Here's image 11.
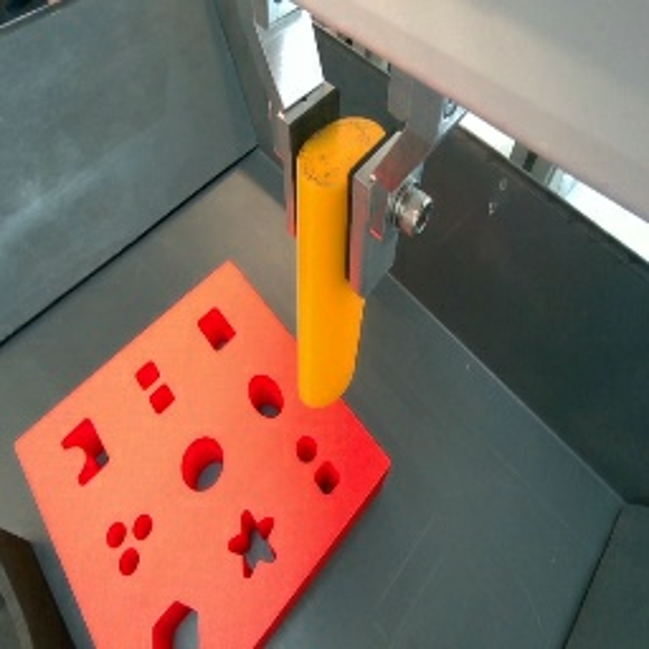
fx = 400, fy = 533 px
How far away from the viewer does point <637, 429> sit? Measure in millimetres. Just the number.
335
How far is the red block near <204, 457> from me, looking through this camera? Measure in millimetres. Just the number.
358
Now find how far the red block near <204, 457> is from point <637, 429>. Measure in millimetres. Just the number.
378
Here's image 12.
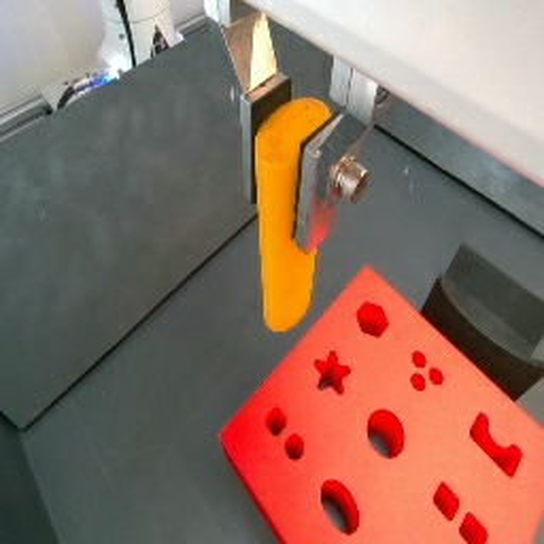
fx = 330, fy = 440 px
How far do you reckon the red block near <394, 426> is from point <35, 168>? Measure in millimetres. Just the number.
435
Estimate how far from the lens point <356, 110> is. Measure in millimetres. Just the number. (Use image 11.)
431
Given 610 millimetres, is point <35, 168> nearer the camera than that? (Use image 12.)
yes
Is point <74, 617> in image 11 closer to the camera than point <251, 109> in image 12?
no
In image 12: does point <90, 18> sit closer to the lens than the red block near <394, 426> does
no
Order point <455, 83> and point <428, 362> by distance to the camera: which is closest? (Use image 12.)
point <455, 83>
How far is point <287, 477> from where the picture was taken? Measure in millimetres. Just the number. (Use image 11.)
326
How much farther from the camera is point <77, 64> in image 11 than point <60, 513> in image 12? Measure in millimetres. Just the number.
124
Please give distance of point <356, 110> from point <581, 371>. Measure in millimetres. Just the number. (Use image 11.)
295
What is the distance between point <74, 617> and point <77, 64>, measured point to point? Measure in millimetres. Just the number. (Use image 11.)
435
